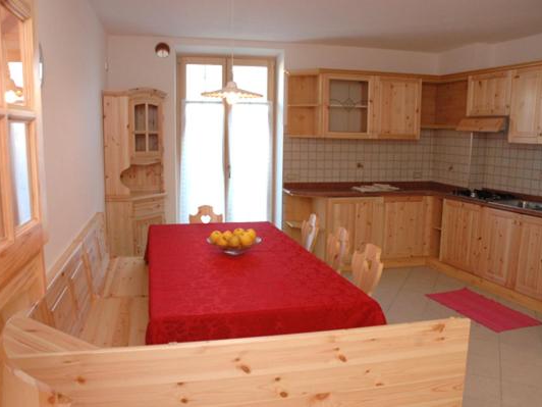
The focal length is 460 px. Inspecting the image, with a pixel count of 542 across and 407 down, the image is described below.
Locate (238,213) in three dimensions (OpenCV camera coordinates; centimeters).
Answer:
(-40, 13, 572)

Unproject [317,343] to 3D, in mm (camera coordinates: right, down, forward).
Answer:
(156, 469, 1548)

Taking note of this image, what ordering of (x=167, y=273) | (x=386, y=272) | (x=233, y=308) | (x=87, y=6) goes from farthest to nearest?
(x=386, y=272) → (x=87, y=6) → (x=167, y=273) → (x=233, y=308)

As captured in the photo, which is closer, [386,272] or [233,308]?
[233,308]

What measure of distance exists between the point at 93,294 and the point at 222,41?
3.36m

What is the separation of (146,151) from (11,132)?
3.86 metres

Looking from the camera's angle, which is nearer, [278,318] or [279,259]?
[278,318]

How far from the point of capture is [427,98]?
579 cm

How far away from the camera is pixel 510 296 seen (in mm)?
4255

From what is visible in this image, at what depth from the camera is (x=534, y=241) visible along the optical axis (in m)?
3.99

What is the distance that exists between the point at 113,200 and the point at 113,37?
1848mm

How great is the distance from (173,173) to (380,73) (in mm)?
2611

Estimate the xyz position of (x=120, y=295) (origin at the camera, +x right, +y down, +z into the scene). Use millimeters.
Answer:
(-957, 584, 2909)

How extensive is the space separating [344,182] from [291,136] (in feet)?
3.01

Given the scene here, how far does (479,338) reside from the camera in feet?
11.3

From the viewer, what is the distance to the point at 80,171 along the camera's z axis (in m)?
3.14

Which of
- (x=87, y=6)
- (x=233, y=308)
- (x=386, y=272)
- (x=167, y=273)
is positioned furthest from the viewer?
(x=386, y=272)

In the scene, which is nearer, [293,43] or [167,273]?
[167,273]

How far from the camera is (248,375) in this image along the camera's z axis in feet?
4.93

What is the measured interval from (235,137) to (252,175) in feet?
1.69

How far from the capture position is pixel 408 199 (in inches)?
204

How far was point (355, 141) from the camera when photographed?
5.63m

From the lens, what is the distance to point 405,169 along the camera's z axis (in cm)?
589
